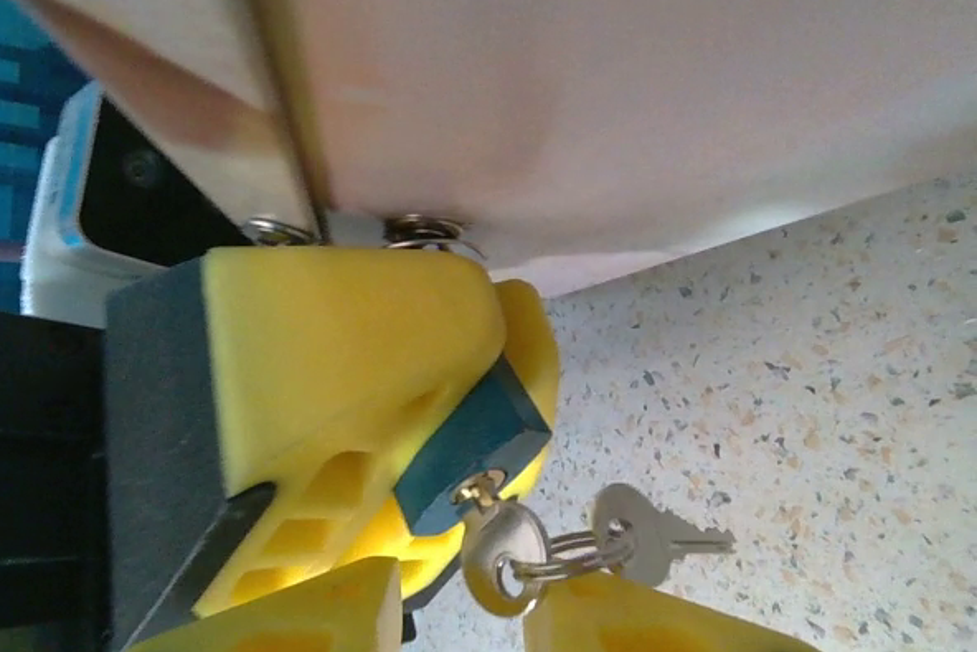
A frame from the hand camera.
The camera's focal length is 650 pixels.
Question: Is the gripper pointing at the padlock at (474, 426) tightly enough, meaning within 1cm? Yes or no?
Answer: no

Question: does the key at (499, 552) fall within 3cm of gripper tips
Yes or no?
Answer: yes

